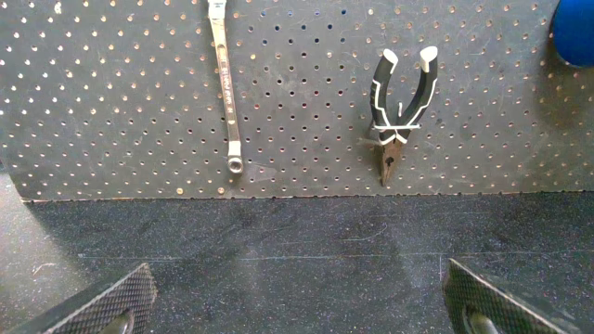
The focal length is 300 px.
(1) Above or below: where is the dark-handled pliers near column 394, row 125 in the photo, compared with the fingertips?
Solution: above
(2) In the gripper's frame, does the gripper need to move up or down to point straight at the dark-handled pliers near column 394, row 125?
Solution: down
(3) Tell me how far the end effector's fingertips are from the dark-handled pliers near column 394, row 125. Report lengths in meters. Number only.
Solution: 0.241
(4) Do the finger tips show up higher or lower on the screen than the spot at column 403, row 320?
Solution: higher
